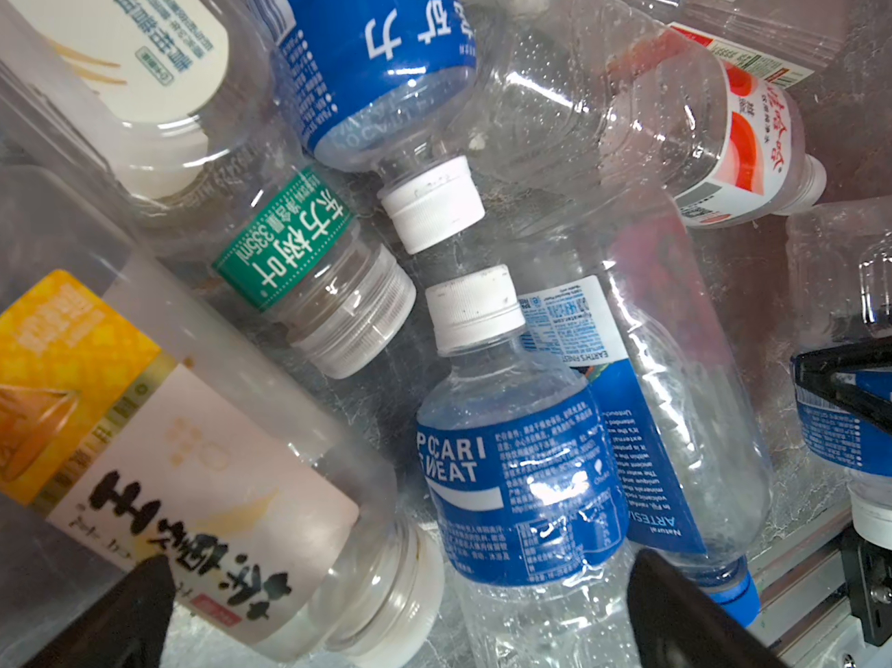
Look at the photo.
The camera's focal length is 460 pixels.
<question>Point to a yellow-labelled bottle, then give the depth in centimeters.</question>
<answer>88,434, 9 cm</answer>
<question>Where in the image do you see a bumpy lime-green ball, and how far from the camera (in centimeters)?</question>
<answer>Bumpy lime-green ball not visible</answer>
